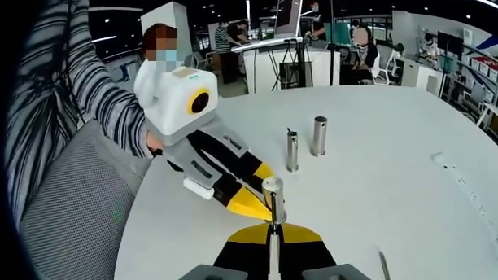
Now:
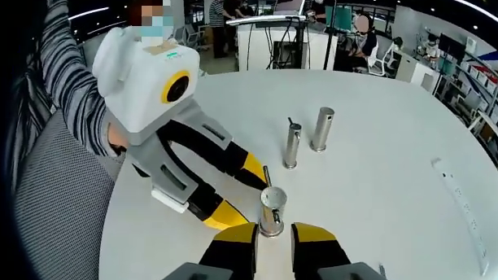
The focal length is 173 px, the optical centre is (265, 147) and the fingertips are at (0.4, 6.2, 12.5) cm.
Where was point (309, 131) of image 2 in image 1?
[309, 139]
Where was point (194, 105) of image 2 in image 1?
[216, 119]
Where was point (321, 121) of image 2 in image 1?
[317, 129]
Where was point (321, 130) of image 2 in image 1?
[318, 137]
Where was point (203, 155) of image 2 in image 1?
[223, 163]
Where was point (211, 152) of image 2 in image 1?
[231, 160]
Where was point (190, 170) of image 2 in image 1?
[215, 164]
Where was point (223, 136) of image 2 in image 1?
[240, 146]
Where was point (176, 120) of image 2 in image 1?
[202, 131]
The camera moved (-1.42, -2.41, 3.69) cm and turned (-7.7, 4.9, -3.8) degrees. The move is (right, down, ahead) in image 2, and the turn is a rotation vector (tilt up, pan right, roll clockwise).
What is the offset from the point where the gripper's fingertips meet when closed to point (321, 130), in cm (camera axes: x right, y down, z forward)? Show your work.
Match in image 1: (318, 137)
Lens distortion: small
Corrected for the turn = (318, 137) rotated by (7.7, -4.9, 3.8) degrees = (304, 117)
Shift in x = 304 − 321 = -17 px
Pixels from centre = 304 − 265 = 39 px
Depth = (focal length × move right − pixels from centre × move ahead) ÷ shift = (173 × (-1.42) − 39 × 3.69) ÷ (-17) = (-245.66 − 143.91) ÷ (-17) = -389.57 ÷ (-17) = 22.9 cm
Right of the camera ≈ 7.7 cm
Down from the camera ≈ -2.4 cm
Offset = (right, down, depth) − fingertips = (7.7, -2.4, 22.9) − (0.4, 6.2, 12.5) = (7.3, -8.6, 10.4) cm
Between the fingers? no
